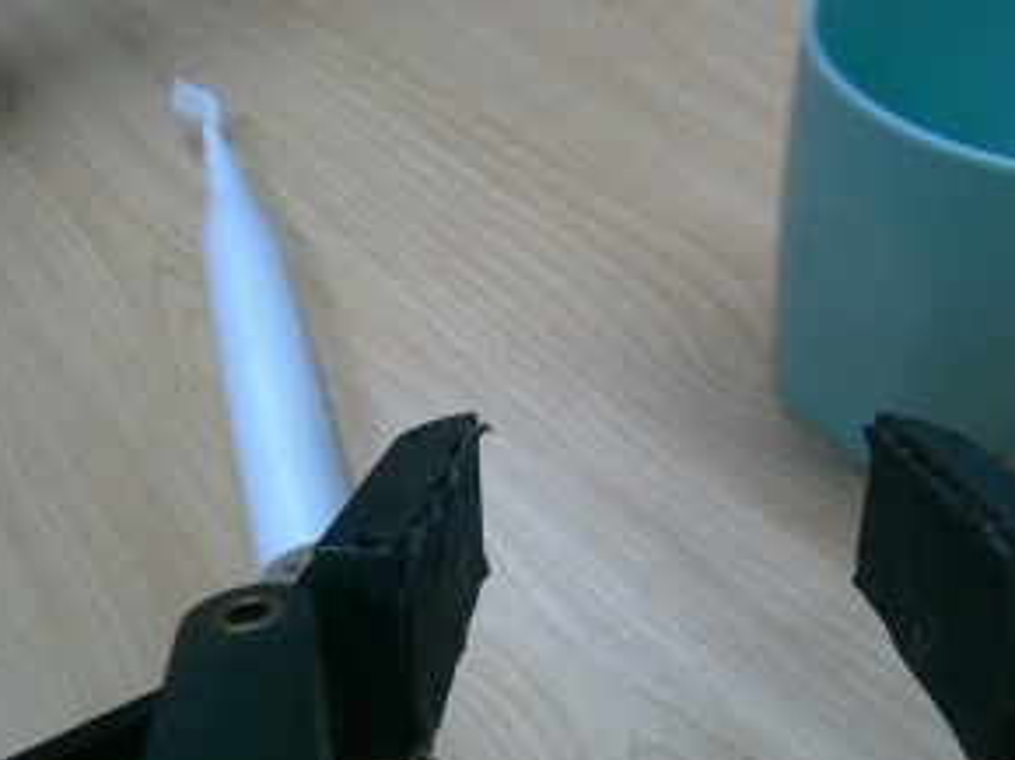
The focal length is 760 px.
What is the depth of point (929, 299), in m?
0.146
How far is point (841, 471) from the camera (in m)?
0.204
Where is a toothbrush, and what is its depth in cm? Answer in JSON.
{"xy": [292, 474], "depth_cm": 18.7}
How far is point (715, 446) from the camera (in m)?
0.210
